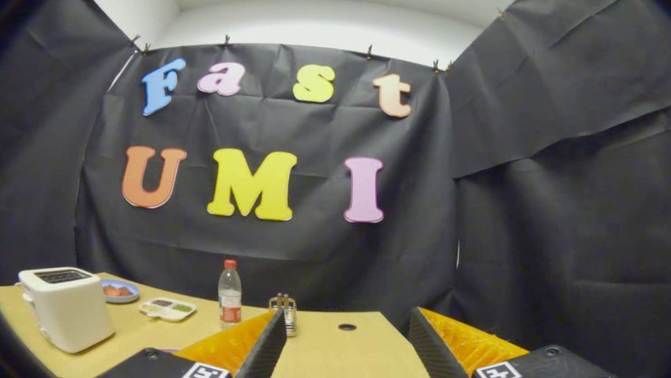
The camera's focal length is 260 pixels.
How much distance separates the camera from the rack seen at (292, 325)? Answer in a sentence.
The distance between the lens and the rack seen at (292, 325) is 0.617 m.
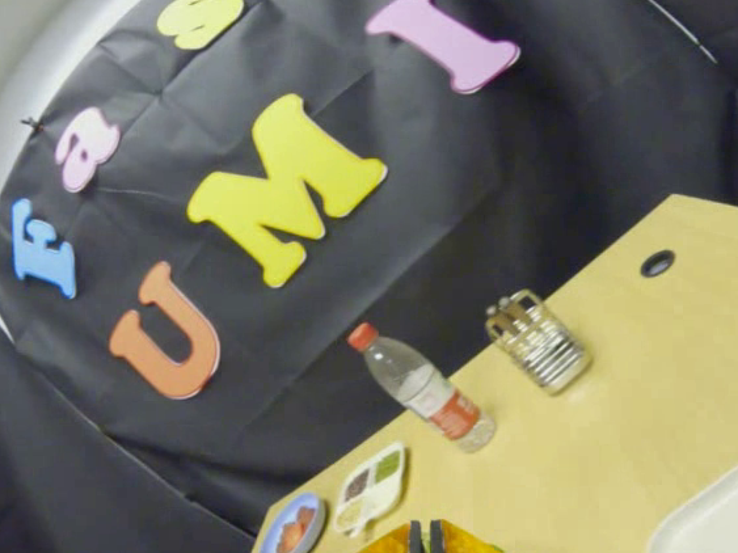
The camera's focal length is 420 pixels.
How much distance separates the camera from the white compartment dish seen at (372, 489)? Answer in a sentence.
The distance between the lens and the white compartment dish seen at (372, 489) is 0.587 m.
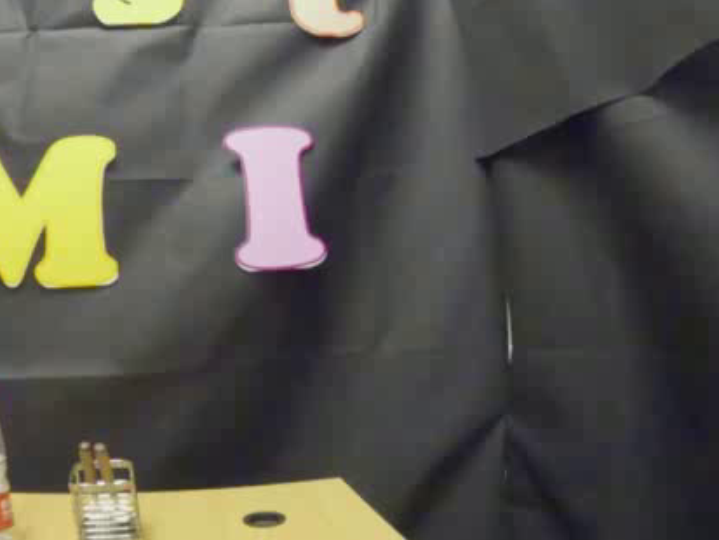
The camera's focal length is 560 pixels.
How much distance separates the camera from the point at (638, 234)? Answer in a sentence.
The distance between the lens and the point at (638, 234) is 0.720 m.
